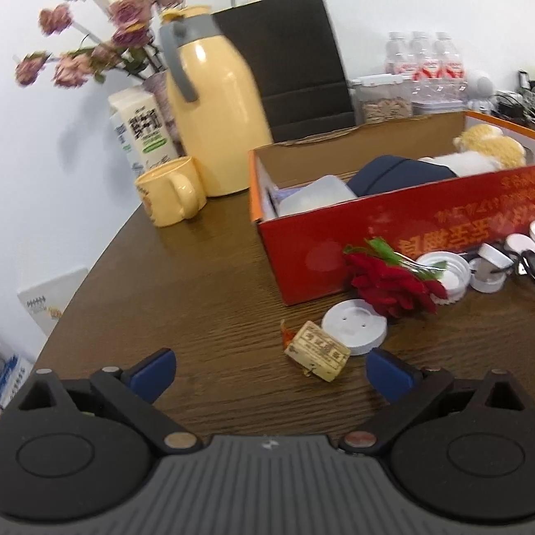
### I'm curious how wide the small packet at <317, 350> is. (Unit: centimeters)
2.4 centimeters

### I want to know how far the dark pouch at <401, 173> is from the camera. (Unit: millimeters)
248 millimeters

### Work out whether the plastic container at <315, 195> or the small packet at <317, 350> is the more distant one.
the plastic container

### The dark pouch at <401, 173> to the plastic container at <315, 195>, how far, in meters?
0.085 meters

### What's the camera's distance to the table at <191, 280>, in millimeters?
295 millimeters

